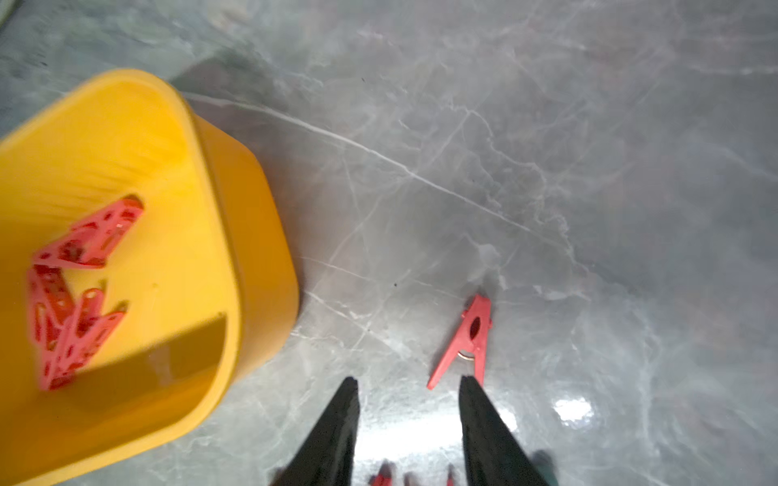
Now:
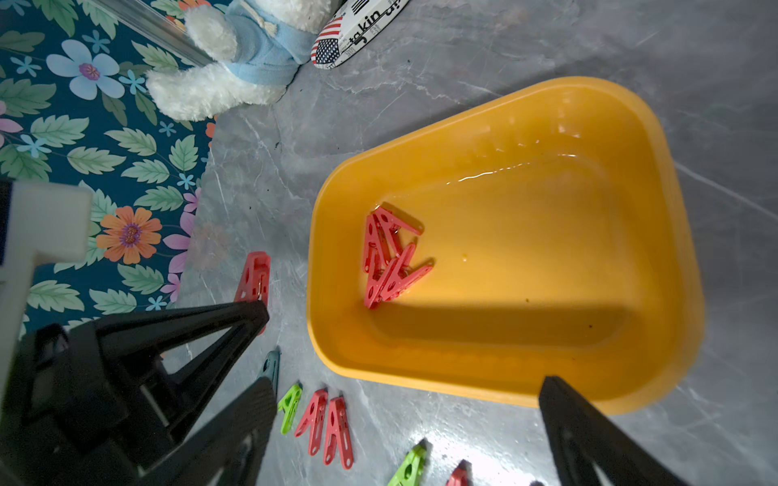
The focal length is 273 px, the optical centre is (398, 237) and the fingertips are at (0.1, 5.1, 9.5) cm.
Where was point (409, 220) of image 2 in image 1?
[88, 262]
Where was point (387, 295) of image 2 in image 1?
[67, 363]
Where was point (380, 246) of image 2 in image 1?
[50, 303]
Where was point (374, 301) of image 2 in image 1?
[54, 378]
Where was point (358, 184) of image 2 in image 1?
out of view
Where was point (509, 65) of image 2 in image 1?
[151, 52]
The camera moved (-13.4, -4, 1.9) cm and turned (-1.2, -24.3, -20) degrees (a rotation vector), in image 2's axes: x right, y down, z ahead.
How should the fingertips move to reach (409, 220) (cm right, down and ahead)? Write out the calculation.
Same point in image 1: (88, 262)
Lens distortion: small
Without the rotation = (88, 262) rotated by (1.2, 24.3, 20) degrees = (280, 189)
Parallax in x = 280 - 409 = -129 px
Pixels from centre = 280 - 398 = -118 px
Depth = (focal length * move right - pixels from centre * move ahead) / parallax = (273 * (-13.4) - (-118) * 1.9) / (-129) = (-3658.2 - (-224.2)) / (-129) = -3434 / (-129) = 26.6 cm
Right of the camera = (x - centre x) * depth / focal length = (409 - 398) * 26.6 / 273 = 1.1 cm
Down from the camera = (y - centre y) * depth / focal length = (220 - 237) * 26.6 / 273 = -1.7 cm
From the fingertips = (right, down, depth) - fingertips = (1.1, -1.7, 26.6) - (0.1, 5.1, 9.5) = (1.0, -6.8, 17.1) cm
Between the fingers? no
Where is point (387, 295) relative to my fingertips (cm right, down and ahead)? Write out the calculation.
Same point in image 1: (67, 363)
Lens distortion: small
Without the rotation = (67, 363) rotated by (1.2, 24.3, 20) degrees = (250, 252)
Parallax in x = 250 - 387 = -137 px
Pixels from centre = 250 - 398 = -148 px
Depth = (focal length * move right - pixels from centre * move ahead) / parallax = (273 * (-13.4) - (-148) * 1.9) / (-137) = (-3658.2 - (-281.2)) / (-137) = -3377 / (-137) = 24.6 cm
Right of the camera ≈ -1.0 cm
Down from the camera ≈ 4.9 cm
From the fingertips = (right, down, depth) - fingertips = (-1.0, 4.9, 24.6) - (0.1, 5.1, 9.5) = (-1.1, -0.2, 15.1) cm
Between the fingers? no
